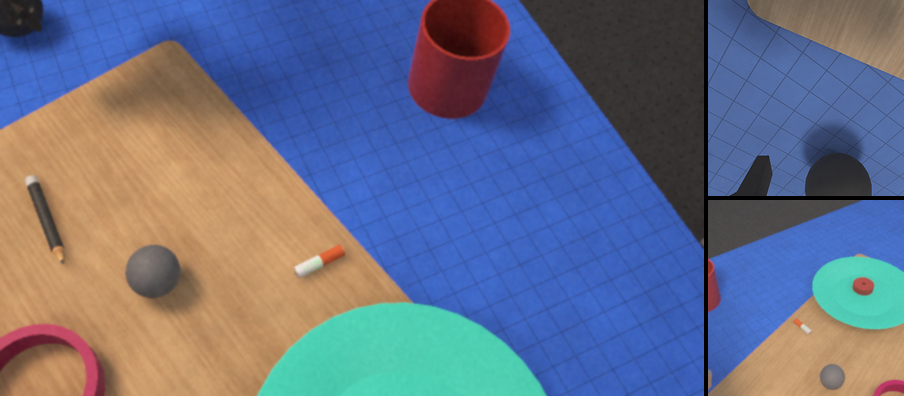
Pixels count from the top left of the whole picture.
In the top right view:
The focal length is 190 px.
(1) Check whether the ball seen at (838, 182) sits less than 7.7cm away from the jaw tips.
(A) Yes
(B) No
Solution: A
